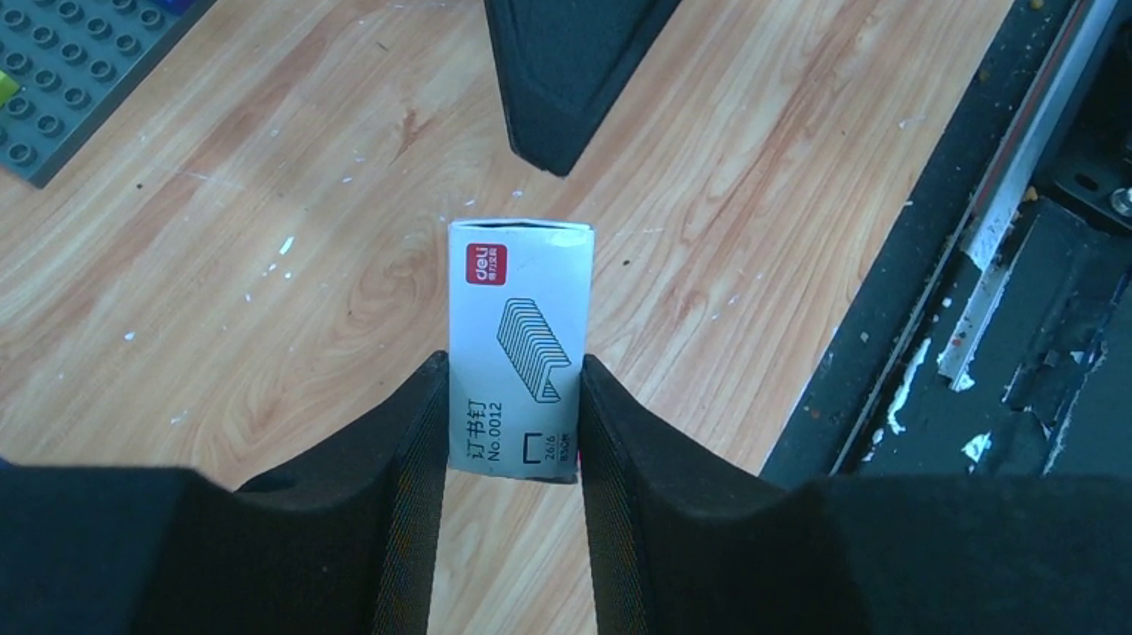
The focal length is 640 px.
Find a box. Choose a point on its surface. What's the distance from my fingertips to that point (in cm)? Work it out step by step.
Where the fingertips would meet: pixel (513, 366), depth ≈ 14.9 cm
Box: pixel (520, 259), depth ≈ 13.0 cm
Ahead = object depth - fingertip depth = 13.0 - 14.9 = -1.9 cm
Right of the fingertips ≈ 0.2 cm
Down from the fingertips ≈ -2.4 cm
Distance = √(ahead² + right² + down²) = √((-1.9)² + 0.2² + (-2.4)²) = 3.1 cm
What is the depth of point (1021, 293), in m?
0.281
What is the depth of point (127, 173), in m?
0.272
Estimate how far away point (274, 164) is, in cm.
27.7
